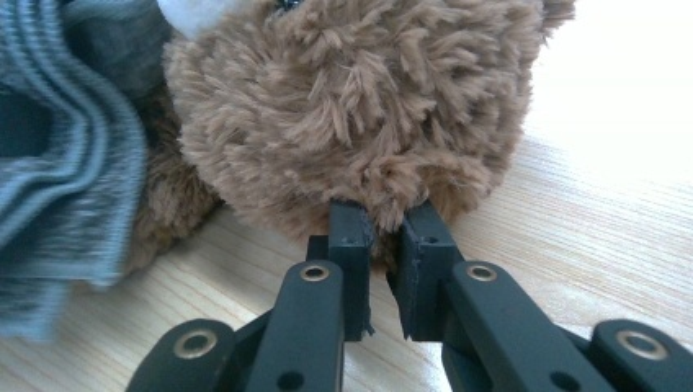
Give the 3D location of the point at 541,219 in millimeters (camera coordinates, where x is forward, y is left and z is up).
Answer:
(144, -80, -10)

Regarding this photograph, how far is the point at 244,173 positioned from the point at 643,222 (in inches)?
5.86

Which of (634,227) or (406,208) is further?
(634,227)

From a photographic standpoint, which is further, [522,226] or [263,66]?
[522,226]

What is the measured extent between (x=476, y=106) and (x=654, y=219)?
0.106 metres

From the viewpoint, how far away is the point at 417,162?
85 millimetres

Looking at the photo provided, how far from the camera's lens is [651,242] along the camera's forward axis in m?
0.130

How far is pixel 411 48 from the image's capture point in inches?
3.09

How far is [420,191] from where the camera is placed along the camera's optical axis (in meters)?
0.089

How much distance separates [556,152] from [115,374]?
207 millimetres

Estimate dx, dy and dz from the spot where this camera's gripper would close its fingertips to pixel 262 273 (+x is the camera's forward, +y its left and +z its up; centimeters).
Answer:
(3.6, 4.4, -2.6)

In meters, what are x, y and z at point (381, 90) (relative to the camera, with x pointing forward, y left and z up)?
(0.082, -0.008, 0.024)

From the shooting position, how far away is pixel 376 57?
3.13 inches

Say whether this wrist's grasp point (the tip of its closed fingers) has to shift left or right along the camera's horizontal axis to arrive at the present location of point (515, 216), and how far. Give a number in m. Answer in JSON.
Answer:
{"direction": "right", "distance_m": 0.062}

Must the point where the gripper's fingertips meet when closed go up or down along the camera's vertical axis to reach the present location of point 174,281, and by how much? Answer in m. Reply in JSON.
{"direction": "down", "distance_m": 0.031}

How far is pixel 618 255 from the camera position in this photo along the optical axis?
0.129m

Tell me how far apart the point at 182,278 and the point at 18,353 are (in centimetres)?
6.6

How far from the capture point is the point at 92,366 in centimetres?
13.2

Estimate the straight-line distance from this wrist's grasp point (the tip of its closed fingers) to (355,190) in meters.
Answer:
0.028

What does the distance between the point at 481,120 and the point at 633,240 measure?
93 mm

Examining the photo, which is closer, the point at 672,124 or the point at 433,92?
the point at 433,92

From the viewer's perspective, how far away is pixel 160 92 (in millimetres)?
150

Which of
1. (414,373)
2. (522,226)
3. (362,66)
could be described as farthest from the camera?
(522,226)

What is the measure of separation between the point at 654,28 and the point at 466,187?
0.773ft

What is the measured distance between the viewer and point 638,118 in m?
0.174

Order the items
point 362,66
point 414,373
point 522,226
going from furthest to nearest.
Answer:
point 522,226, point 414,373, point 362,66

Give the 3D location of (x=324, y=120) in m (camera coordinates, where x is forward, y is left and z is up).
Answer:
(0.082, 0.005, 0.017)
